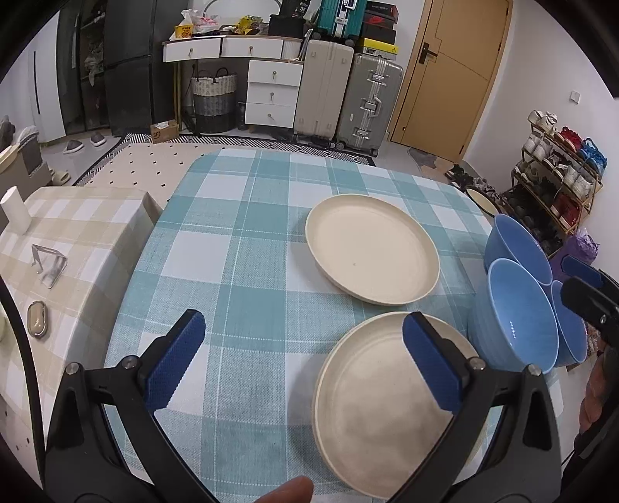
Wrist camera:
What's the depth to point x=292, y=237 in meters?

0.36 m

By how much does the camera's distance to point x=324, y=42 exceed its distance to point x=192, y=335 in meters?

1.12 m

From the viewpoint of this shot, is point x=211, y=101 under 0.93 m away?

nope

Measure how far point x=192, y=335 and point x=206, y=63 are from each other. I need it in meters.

2.37 m

